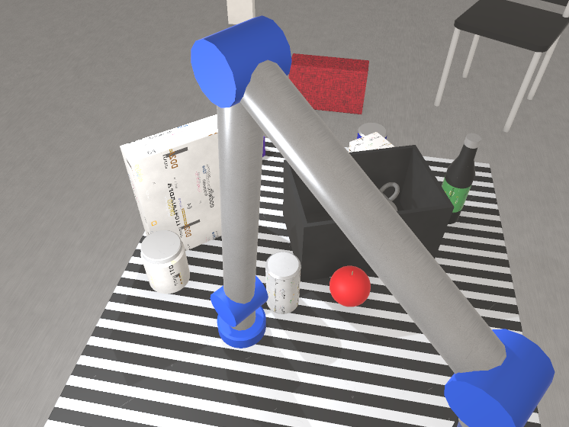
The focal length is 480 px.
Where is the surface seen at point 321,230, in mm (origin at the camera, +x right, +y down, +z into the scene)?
(70, 32, 901)

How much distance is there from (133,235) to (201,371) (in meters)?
1.15

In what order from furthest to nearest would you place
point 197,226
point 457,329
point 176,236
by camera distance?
point 197,226 > point 176,236 > point 457,329

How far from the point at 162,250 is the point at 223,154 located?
41.3 cm

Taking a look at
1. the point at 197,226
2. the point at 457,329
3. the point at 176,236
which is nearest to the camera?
the point at 457,329

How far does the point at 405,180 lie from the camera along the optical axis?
3.681 feet

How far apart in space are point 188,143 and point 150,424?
0.49 metres

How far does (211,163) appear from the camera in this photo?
93.9 centimetres

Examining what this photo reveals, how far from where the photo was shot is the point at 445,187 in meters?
1.07

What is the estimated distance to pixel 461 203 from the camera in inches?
42.51

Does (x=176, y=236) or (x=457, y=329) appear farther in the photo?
(x=176, y=236)

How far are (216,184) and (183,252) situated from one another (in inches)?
6.13

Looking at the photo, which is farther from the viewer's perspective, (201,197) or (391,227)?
(201,197)

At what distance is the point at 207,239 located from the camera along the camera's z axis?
107.6cm

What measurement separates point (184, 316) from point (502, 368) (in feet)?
2.13

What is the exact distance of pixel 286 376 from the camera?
861 mm

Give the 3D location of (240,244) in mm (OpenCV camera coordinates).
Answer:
(-64, 45, 689)

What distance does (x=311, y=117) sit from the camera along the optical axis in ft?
1.52

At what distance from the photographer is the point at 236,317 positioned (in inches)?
32.06

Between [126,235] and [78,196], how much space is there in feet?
1.12

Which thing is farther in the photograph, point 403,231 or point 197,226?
point 197,226

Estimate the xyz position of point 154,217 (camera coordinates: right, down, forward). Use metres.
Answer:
(-0.259, 0.008, 0.947)

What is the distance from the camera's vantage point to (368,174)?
3.576ft
